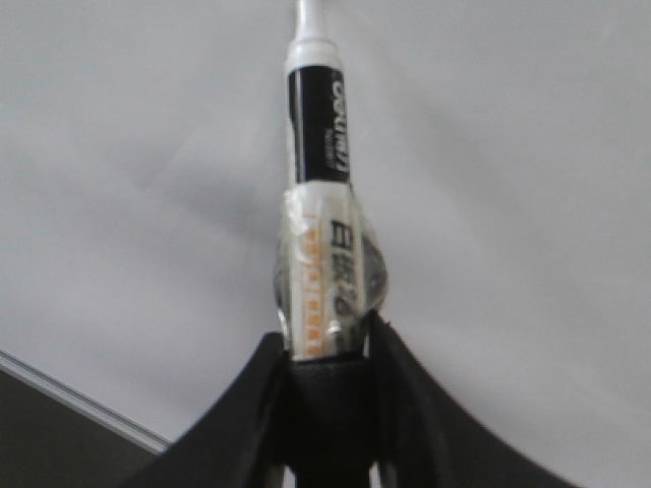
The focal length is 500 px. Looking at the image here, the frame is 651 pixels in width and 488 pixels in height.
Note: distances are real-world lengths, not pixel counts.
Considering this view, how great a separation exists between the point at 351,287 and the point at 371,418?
0.033m

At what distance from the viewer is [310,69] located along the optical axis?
11.8 centimetres

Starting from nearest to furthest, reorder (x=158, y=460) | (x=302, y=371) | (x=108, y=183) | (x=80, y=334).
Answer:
(x=158, y=460) → (x=302, y=371) → (x=108, y=183) → (x=80, y=334)

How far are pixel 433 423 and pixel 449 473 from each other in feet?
0.040

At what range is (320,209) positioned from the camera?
0.362 ft

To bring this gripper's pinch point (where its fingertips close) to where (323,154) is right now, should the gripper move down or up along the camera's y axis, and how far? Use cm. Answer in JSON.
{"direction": "up", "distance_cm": 5.0}

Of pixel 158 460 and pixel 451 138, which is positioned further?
pixel 451 138

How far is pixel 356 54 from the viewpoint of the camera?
0.161 meters

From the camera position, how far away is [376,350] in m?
0.105

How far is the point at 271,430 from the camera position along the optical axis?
0.077m

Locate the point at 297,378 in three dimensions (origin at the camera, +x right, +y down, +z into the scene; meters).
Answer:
(-0.005, 0.027, 0.092)

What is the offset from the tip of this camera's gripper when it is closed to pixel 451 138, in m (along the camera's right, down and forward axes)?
(0.039, -0.063, 0.049)

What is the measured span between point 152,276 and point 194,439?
156mm

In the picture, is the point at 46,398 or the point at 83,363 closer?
the point at 83,363

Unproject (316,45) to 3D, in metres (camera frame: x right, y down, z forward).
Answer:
(-0.001, -0.045, 0.121)

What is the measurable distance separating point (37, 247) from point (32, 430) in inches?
5.27

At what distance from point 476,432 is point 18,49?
0.652ft

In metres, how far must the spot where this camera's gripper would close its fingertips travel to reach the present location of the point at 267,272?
0.091

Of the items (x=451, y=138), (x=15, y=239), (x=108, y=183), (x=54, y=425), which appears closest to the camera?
(x=451, y=138)

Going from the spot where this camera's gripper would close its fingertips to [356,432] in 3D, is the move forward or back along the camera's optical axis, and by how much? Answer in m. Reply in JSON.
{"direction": "back", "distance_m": 0.043}

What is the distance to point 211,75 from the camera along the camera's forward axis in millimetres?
172

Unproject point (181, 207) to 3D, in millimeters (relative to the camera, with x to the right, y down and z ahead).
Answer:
(-56, -10, 199)

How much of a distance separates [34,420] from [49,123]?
19.4 cm

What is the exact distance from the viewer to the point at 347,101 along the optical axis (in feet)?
0.552

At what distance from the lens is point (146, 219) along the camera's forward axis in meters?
0.206

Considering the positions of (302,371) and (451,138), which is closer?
(302,371)

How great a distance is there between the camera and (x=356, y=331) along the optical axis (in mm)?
108
